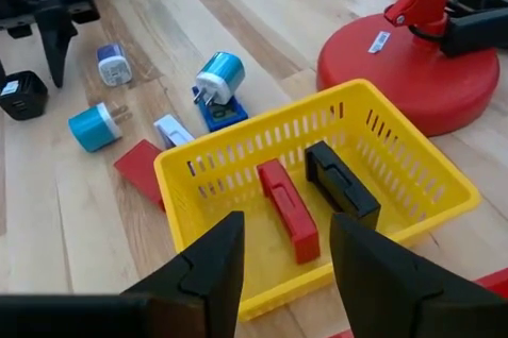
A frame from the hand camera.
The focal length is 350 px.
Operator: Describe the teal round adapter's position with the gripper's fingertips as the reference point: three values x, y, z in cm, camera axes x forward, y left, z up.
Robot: (17.9, 4.0, 9.3)
